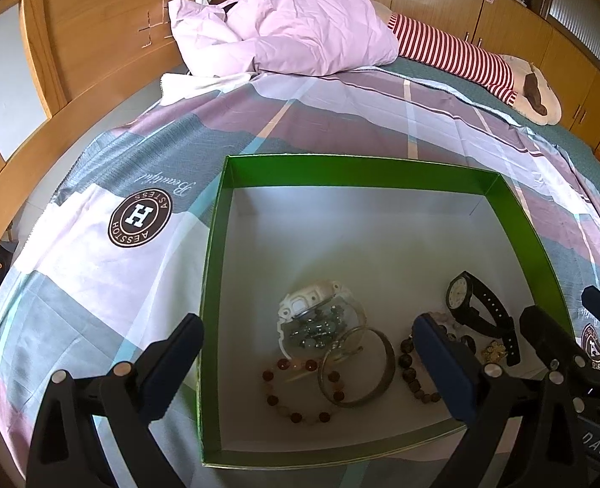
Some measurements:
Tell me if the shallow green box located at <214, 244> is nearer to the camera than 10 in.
yes
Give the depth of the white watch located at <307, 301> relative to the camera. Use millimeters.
163
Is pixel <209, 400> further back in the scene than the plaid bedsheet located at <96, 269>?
no
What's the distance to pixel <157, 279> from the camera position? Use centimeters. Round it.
20
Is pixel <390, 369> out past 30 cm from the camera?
no
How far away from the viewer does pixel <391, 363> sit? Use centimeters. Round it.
18
